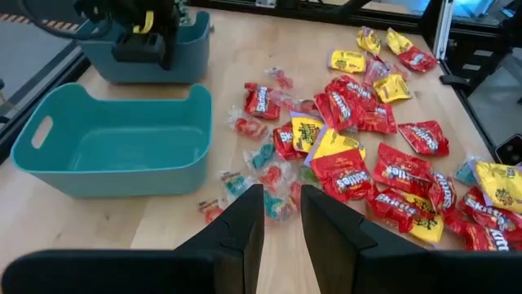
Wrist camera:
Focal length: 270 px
Planning a pinch grasp on the red packet at column 422, row 134: how wide is it?
A. 12 centimeters
B. 23 centimeters
C. 43 centimeters
D. 6 centimeters

D

how far the candy at column 401, row 171 from the yellow packet at column 390, row 86
A. 20 centimeters
B. 13 centimeters

A

